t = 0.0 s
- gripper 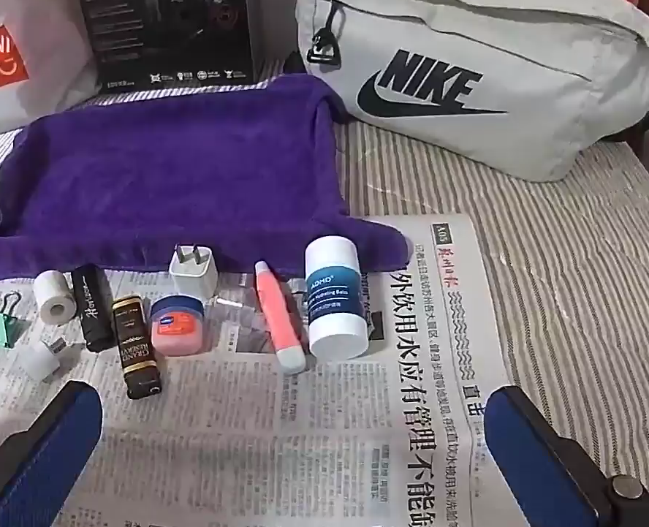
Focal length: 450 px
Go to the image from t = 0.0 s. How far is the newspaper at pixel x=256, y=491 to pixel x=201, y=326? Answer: About 4 inches apart.
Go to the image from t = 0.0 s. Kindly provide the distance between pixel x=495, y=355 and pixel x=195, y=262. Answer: Roughly 8 inches in a straight line.
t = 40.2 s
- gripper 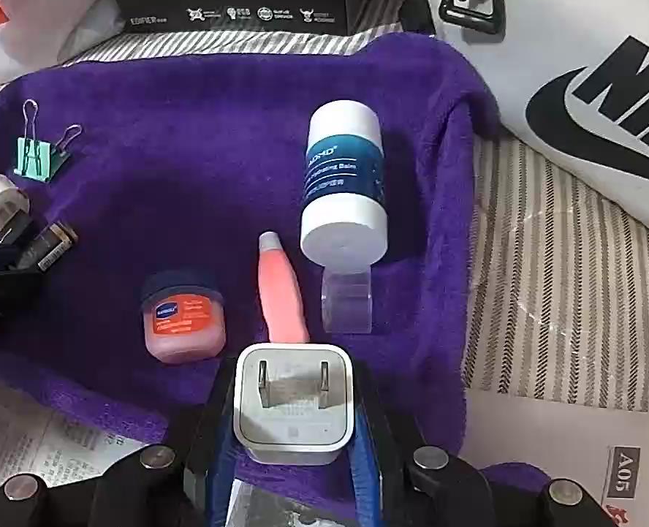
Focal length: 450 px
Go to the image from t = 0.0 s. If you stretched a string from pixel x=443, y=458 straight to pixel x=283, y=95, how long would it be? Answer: Around 14 inches, point to point.
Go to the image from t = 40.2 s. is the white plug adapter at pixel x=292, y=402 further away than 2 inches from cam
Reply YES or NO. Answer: YES
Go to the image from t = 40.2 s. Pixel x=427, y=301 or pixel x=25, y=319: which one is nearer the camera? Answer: It's pixel x=427, y=301.
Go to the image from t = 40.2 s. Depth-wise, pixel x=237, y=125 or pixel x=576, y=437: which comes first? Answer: Pixel x=576, y=437 sits closer.
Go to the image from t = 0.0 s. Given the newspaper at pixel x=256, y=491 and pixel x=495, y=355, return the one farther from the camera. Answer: Pixel x=495, y=355.
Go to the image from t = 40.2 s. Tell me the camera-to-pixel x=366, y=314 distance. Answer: Pixel x=366, y=314 sits about 7 inches away.
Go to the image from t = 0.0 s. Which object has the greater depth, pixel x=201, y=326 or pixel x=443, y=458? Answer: pixel x=201, y=326
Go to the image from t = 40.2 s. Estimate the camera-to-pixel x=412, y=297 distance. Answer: Around 7 inches.
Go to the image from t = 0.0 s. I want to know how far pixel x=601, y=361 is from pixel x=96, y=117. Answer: Around 21 inches, point to point.
